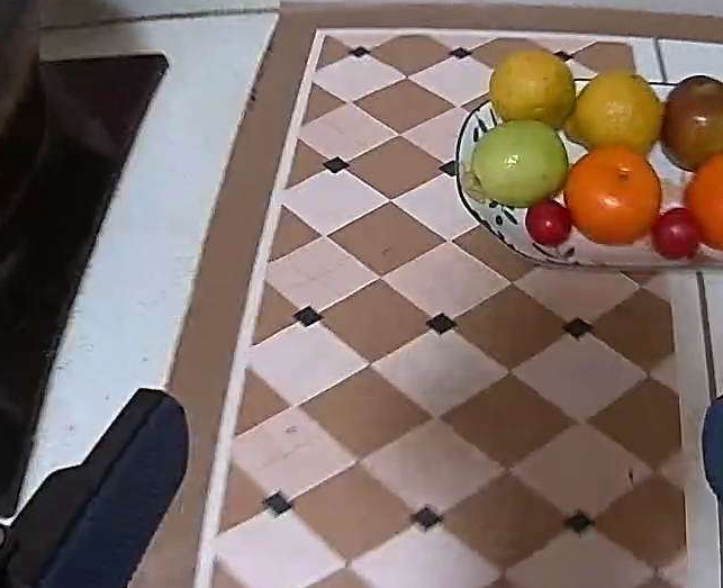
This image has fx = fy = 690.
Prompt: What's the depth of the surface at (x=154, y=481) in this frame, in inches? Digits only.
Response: 4.3

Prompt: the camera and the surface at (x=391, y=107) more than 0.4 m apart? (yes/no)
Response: Yes.

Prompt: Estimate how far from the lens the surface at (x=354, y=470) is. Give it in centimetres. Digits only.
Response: 39.0

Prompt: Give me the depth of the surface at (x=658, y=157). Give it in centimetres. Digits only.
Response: 45.2

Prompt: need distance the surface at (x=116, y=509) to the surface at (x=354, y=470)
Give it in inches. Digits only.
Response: 11.9

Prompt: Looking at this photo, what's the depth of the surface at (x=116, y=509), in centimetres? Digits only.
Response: 9.7

